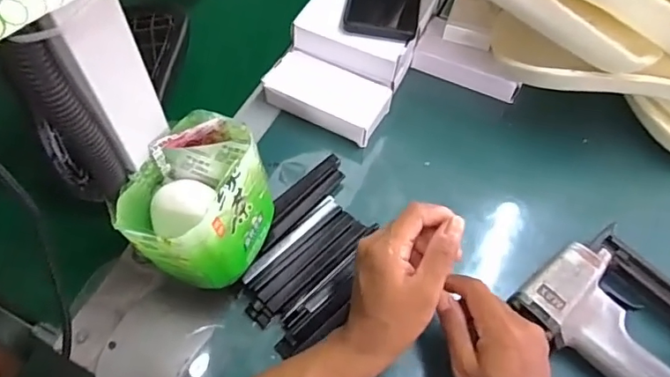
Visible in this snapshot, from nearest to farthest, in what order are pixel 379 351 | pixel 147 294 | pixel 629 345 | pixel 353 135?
pixel 379 351 < pixel 629 345 < pixel 147 294 < pixel 353 135

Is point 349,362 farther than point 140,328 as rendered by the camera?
No

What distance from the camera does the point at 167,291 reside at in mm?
451

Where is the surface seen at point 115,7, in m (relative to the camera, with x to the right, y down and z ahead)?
(-0.121, -0.100, 0.277)

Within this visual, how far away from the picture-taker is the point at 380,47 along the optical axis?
0.527 metres

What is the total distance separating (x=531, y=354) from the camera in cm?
34.1

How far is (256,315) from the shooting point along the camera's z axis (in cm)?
42.6

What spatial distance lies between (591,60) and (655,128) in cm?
13.2

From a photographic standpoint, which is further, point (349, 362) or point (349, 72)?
point (349, 72)

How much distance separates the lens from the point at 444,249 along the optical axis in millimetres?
349

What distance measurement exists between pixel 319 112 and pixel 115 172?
0.239m

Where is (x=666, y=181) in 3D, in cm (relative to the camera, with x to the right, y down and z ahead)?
(36.0, -0.8, 54.6)

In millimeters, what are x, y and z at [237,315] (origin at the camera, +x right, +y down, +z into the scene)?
(-83, 108, 427)

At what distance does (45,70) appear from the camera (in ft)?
0.879

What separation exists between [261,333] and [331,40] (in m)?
0.308

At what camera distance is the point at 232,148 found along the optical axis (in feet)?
1.183

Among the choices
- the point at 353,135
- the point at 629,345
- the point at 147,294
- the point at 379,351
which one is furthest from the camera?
the point at 353,135

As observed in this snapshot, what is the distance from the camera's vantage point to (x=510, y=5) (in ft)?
1.495

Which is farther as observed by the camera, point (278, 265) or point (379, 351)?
point (278, 265)

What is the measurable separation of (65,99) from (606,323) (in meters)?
0.418

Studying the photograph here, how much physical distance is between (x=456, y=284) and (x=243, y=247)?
165mm

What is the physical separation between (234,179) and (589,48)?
0.330 metres

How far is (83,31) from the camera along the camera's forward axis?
26.4 cm
